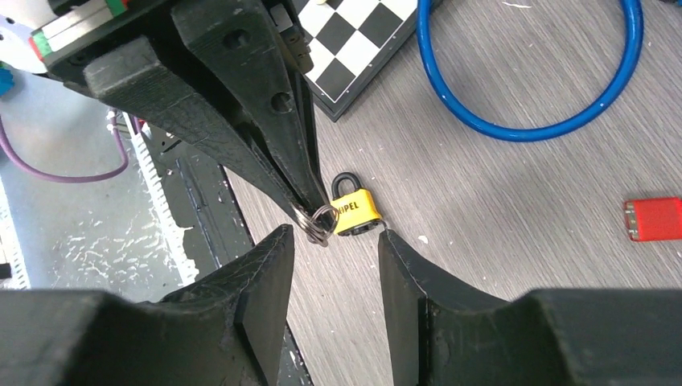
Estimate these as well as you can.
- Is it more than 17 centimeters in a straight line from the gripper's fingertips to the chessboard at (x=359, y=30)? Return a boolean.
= true
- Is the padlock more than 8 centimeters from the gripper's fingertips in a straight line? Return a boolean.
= true
